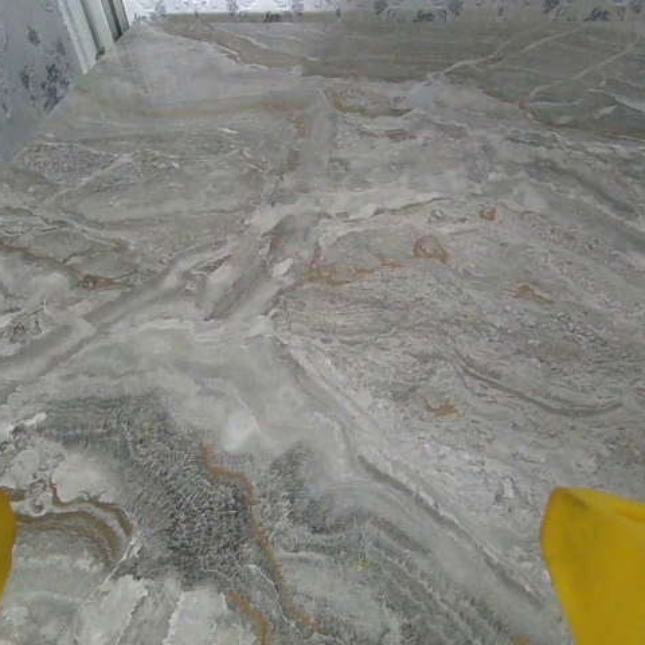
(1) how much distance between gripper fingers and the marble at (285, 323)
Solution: 4 in.
